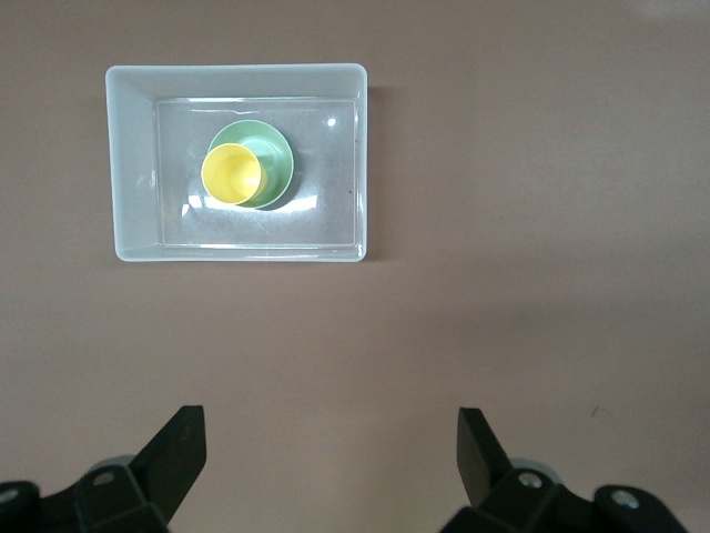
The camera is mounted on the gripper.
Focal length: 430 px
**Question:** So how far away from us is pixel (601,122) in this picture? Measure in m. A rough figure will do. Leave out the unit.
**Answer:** 0.62

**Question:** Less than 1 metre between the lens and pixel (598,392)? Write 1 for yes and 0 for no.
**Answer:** 1

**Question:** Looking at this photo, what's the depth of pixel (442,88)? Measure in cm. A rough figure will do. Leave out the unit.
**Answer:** 61

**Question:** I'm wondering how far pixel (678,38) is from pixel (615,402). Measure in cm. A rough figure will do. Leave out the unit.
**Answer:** 54

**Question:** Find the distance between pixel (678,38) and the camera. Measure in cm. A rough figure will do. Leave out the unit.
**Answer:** 60

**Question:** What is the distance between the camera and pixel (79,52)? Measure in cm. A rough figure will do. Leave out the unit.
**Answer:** 61

